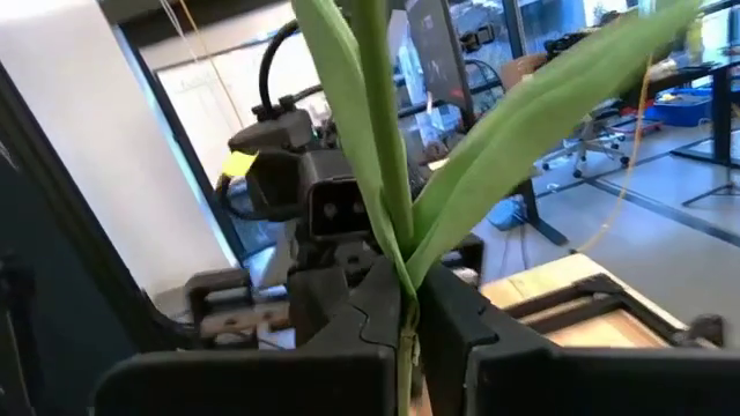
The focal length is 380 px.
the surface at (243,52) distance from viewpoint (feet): 8.9
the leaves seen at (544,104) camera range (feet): 0.3
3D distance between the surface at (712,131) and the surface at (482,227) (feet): 5.4
